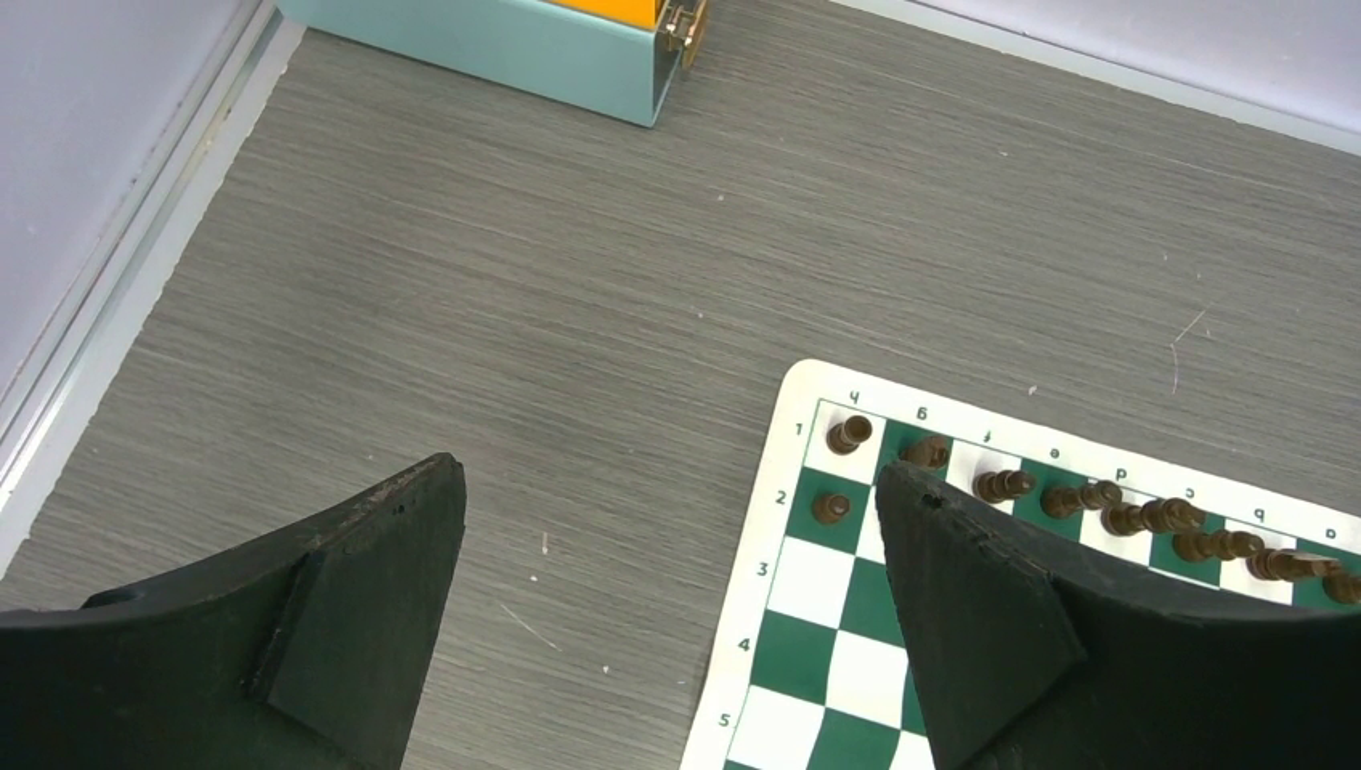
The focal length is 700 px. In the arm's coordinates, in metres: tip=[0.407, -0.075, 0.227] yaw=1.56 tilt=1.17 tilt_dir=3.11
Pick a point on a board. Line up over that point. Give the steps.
Board: pixel (809, 697)
Spot straight below the gripper: (648, 547)
Gap right in the picture ≈ 0.078 m
Gap up in the picture ≈ -0.070 m
Picture right, in the arm's axes = (cos(yaw), sin(yaw)) = (cos(1.56), sin(1.56)) = (0.011, 1.000)
Picture up, in the arm's axes = (-sin(yaw), cos(yaw)) = (-1.000, 0.011)
Move = gap right × picture right + gap up × picture up = 0.078 × (0.011, 1.000) + (-0.070) × (-1.000, 0.011) = (0.071, 0.077) m
Target = tip + move = (0.407, -0.075) + (0.071, 0.077) = (0.478, 0.002) m
Length of the move = √(0.071² + 0.077²) = 0.105 m
Lined up already (within 0.02 m)? 0.105 ≥ 0.02, so no
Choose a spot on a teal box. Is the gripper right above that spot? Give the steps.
Teal box: pixel (536, 47)
Spot straight below the gripper: (648, 547)
Gap right in the picture ≈ -0.064 m
Gap up in the picture ≈ 0.249 m
Picture right, in the arm's axes = (cos(yaw), sin(yaw)) = (cos(1.56), sin(1.56)) = (0.011, 1.000)
Picture up, in the arm's axes = (-sin(yaw), cos(yaw)) = (-1.000, 0.011)
Move = gap right × picture right + gap up × picture up = -0.064 × (0.011, 1.000) + 0.249 × (-1.000, 0.011) = (-0.250, -0.061) m
Target = tip + move = (0.407, -0.075) + (-0.250, -0.061) = (0.157, -0.136) m
Length of the move = √((-0.250)² + (-0.061)²) = 0.257 m
Lined up (within 0.02 m)? 0.257 ≥ 0.02, so no
